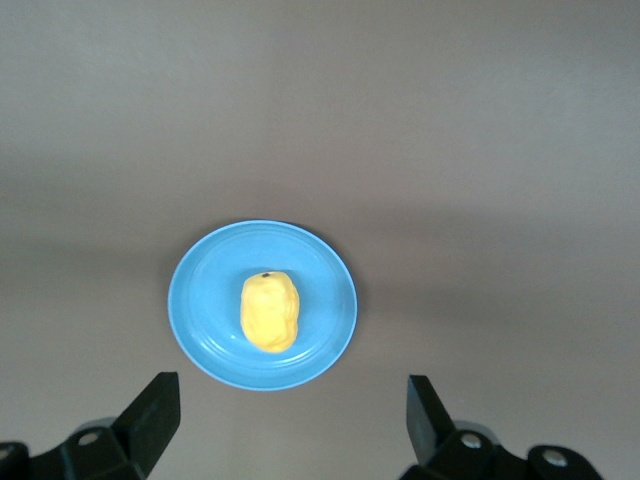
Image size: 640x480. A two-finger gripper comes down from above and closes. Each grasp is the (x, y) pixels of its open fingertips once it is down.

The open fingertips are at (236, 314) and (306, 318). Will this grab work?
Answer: Yes

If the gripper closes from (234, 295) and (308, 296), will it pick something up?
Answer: Yes

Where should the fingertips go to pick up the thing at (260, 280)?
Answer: [[235, 310], [308, 310]]

